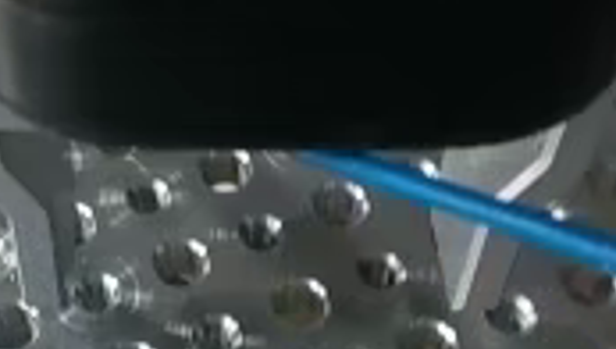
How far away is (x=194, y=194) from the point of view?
0.179m

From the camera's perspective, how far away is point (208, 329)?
0.165 metres

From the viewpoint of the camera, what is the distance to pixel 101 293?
169 mm

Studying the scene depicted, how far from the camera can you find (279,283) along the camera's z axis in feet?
0.558

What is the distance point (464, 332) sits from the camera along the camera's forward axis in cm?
16.7

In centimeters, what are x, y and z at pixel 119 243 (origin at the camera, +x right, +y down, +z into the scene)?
(-3.0, 1.1, 17.3)

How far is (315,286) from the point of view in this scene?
0.171 m

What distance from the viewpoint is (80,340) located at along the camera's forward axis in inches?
6.37

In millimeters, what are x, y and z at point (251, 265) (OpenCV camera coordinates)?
(-9, 14, 172)

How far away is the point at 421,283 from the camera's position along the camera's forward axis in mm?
172

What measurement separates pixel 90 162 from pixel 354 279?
0.161 ft

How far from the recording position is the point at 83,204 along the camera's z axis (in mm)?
176

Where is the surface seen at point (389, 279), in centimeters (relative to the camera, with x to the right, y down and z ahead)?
(1.3, 1.7, 17.3)
